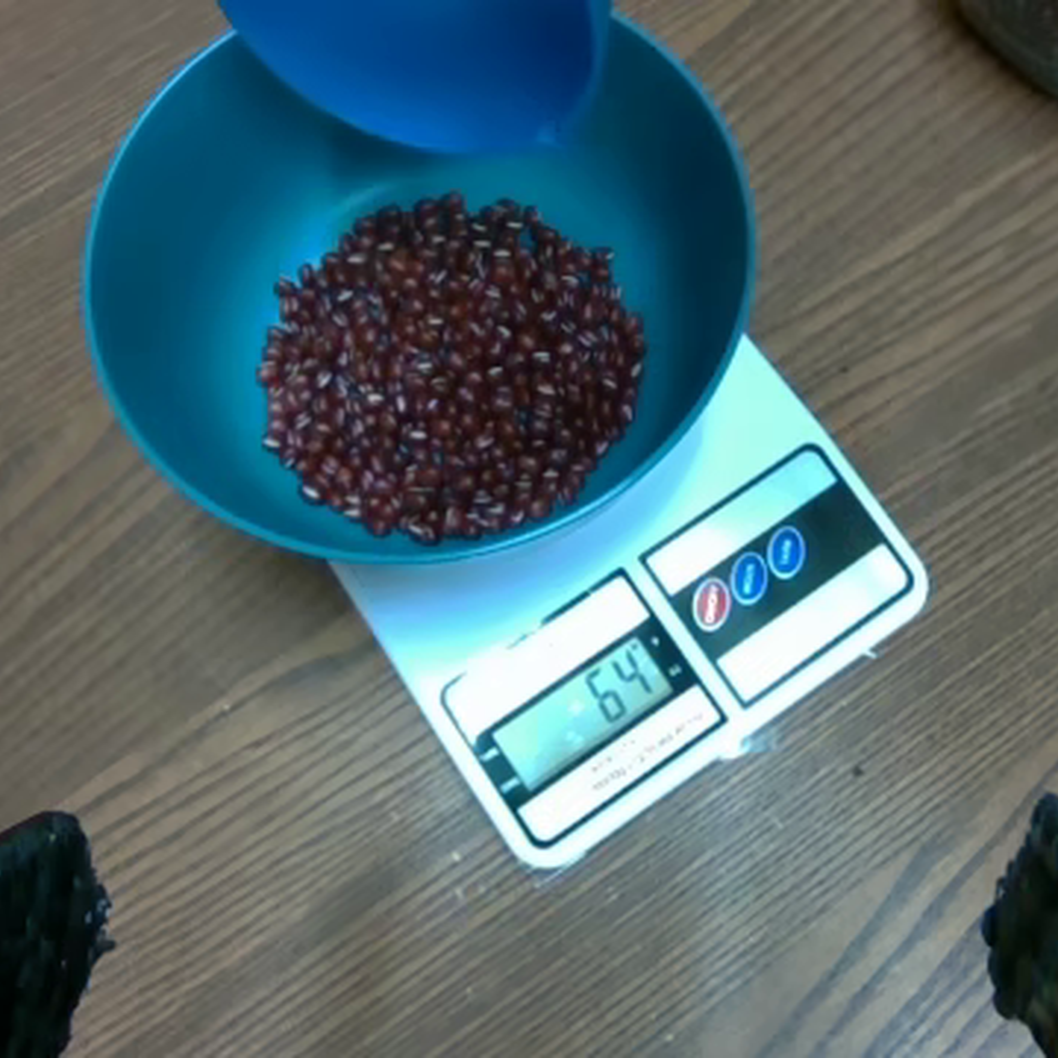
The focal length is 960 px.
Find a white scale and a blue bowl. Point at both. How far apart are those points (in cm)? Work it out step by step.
White scale: pixel (603, 648), depth: about 29.0 cm
Blue bowl: pixel (245, 177), depth: about 28.1 cm
Gap across the image: about 17.6 cm
Depth gap = 29.0 - 28.1 = 0.9 cm
Total distance = sqrt(gap across the image^2 + depth gap^2) = sqrt(17.6^2 + 0.9^2) = 17.6 cm
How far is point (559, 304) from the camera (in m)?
0.293
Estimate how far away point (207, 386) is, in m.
0.273
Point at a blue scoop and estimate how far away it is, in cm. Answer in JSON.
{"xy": [433, 98], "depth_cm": 26.0}
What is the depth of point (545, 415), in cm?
27.9
